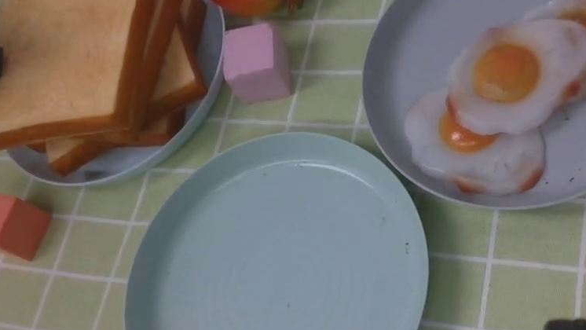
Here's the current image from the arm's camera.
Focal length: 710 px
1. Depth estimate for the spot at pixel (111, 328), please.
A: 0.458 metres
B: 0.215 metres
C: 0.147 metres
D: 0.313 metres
A
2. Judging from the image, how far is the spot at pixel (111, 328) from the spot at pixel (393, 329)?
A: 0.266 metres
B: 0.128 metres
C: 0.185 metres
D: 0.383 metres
C
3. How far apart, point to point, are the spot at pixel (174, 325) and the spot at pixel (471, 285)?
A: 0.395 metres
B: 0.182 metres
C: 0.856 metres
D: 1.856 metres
B
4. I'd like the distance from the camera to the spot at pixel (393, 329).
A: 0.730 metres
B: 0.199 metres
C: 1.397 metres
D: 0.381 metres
D
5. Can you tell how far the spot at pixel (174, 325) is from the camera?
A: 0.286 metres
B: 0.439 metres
B
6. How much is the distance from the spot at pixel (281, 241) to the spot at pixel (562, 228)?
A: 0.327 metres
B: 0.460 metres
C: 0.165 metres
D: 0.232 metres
C
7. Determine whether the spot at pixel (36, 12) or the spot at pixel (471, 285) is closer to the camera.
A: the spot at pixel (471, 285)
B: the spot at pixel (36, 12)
A
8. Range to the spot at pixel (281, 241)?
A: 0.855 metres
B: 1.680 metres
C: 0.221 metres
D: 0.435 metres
D
